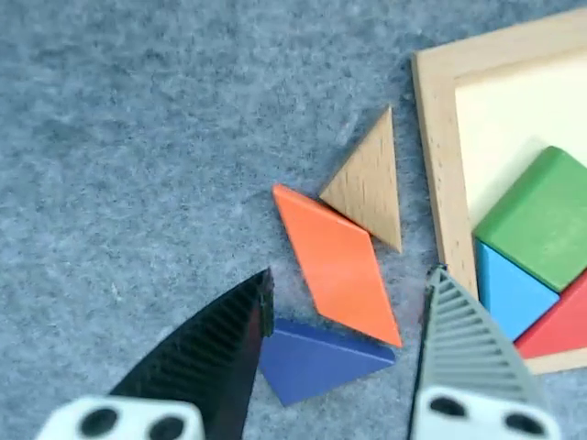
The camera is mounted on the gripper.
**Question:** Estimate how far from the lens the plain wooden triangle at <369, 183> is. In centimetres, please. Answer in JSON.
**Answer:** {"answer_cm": 12.8}

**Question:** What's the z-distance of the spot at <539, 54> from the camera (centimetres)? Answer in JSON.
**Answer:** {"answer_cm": 11.4}

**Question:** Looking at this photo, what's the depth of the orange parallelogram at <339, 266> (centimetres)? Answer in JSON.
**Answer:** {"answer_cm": 13.9}

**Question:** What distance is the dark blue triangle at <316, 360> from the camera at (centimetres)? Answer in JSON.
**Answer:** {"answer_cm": 15.3}

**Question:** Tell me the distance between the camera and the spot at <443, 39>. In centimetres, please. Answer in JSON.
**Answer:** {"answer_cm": 12.2}

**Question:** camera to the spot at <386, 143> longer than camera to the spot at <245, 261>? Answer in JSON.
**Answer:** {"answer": false}

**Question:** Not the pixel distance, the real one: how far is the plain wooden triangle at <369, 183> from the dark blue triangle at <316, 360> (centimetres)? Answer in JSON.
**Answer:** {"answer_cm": 6.9}

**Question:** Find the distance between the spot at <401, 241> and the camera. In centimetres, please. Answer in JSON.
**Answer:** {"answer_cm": 13.6}

